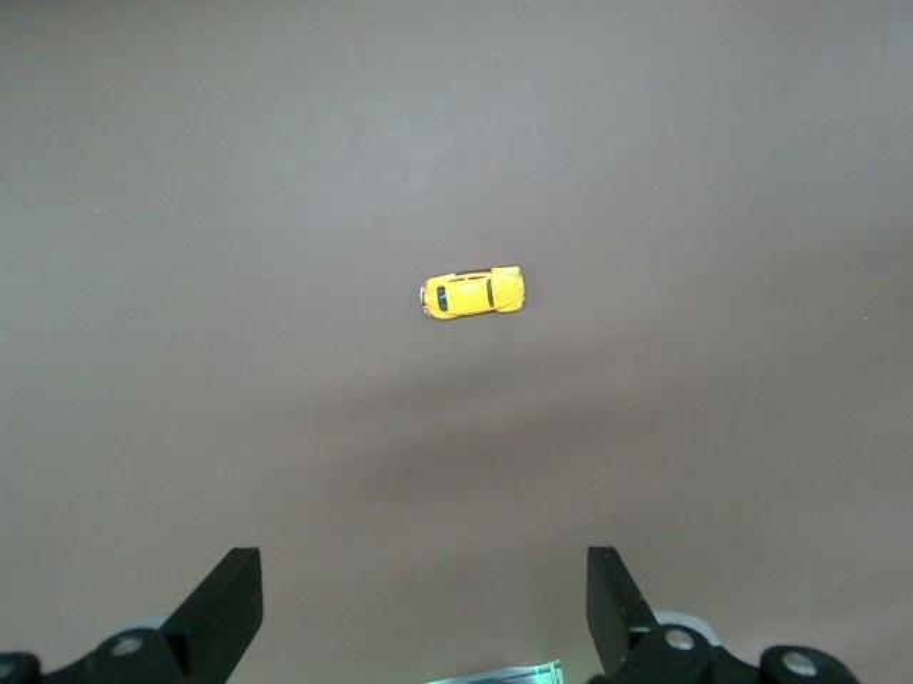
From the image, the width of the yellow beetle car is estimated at 2 inches.
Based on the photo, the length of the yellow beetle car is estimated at 4 inches.
